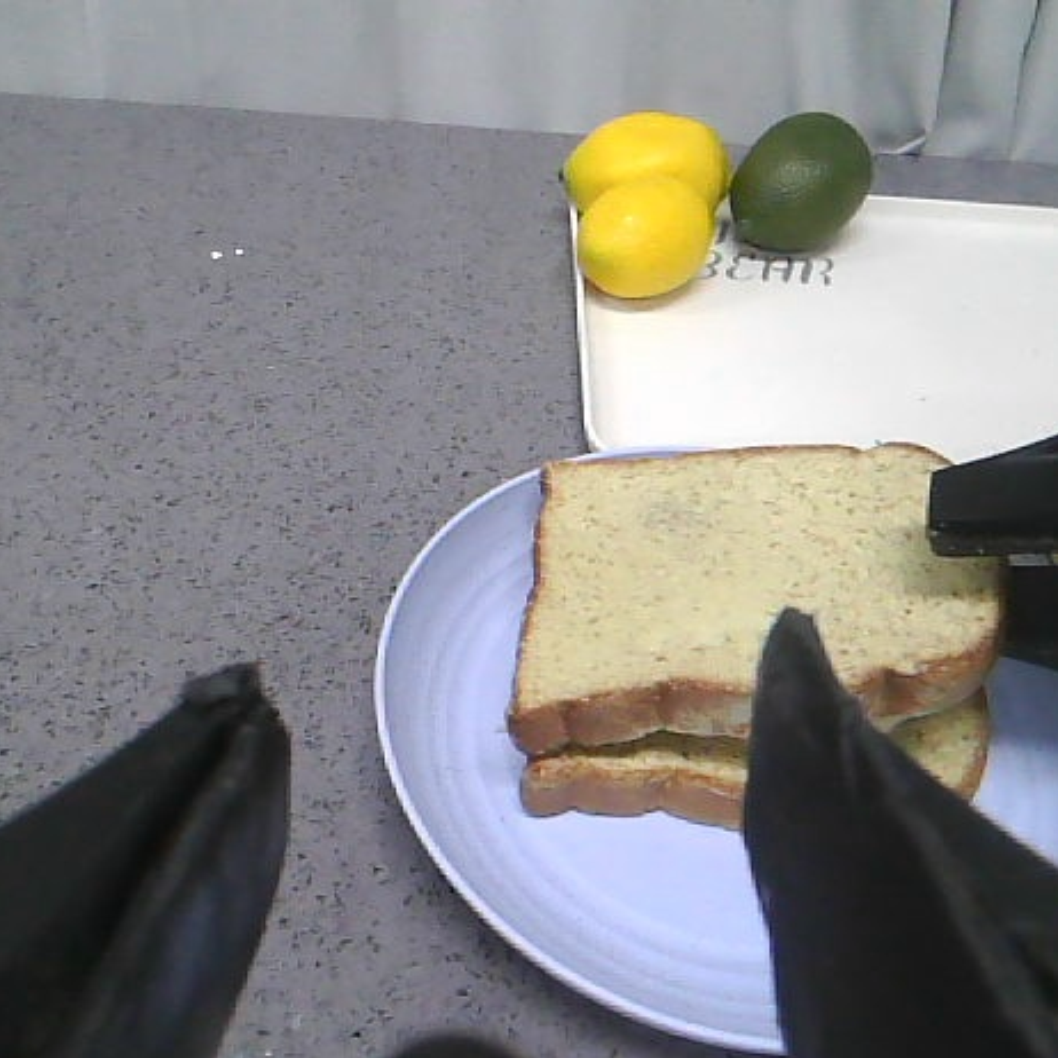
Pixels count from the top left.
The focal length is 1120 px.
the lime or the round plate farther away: lime
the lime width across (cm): 7.8
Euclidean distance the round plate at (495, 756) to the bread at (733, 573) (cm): 9.2
